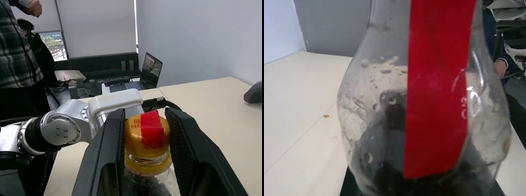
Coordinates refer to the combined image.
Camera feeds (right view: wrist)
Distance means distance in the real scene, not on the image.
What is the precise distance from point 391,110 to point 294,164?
24.8cm

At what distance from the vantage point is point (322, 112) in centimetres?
39.0

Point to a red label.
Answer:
(438, 86)

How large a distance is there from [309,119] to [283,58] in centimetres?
49.2

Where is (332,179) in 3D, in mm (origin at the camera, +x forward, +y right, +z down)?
(250, -97, 126)

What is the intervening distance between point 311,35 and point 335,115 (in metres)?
0.674

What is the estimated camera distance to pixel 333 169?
0.265 m

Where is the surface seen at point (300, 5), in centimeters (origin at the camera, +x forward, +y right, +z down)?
(77.6, -45.9, -45.2)

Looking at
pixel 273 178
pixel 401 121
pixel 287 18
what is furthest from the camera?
pixel 287 18

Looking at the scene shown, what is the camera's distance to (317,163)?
0.895ft

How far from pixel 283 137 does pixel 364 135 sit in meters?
0.285

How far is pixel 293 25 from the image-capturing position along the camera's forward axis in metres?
0.798

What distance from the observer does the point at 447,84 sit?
4.56 inches

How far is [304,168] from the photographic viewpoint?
0.264m

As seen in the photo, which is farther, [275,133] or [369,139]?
[275,133]

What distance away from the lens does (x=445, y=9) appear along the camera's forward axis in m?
0.115

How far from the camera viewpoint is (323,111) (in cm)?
39.6

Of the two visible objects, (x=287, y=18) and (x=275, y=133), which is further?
(x=287, y=18)
